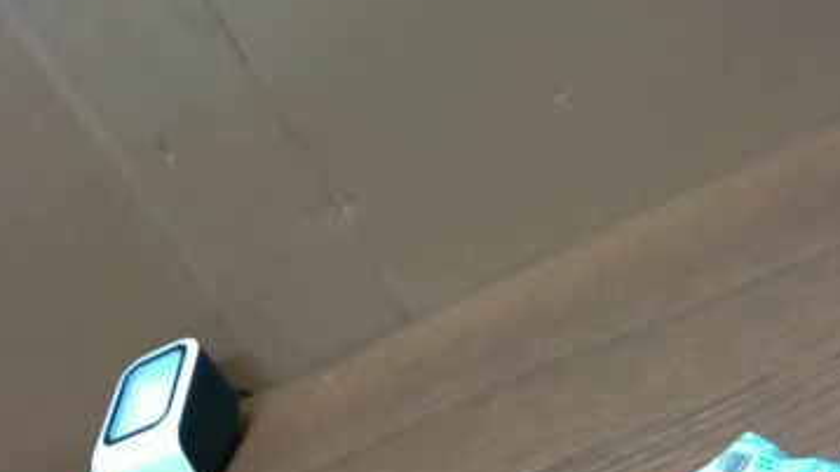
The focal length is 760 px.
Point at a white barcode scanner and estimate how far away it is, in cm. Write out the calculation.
Pixel: (167, 442)
Edge pixels: (93, 469), (236, 397)
Size in pixels = √((236 − 93)² + (469 − 397)²) = 160 px
Physical size ≈ 12.0 cm
Depth = focal length × physical size / size in pixels = 760 × 12.0 / 160 = 57.0 cm
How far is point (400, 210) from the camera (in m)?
0.621
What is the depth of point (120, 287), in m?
0.673
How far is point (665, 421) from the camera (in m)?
0.387
